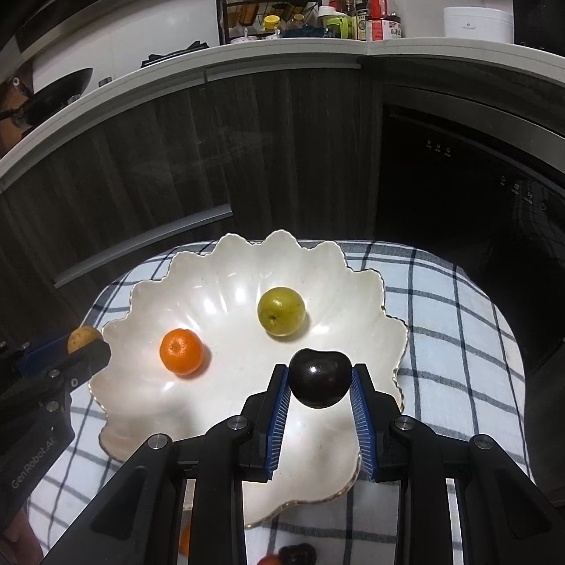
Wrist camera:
Would the test x < width / 2 evaluate to true for the big orange near (180, 348)?
A. yes
B. no
A
To reach the big orange near (180, 348) starting at the green fruit near (280, 306), which would be the wrong way to move in the image, right or left?
A. right
B. left
A
If the gripper always grabs whichever remaining object is closest to the camera, would it grab the dark round fruit near (319, 377) earlier than the big orange near (180, 348)?
A. no
B. yes
B
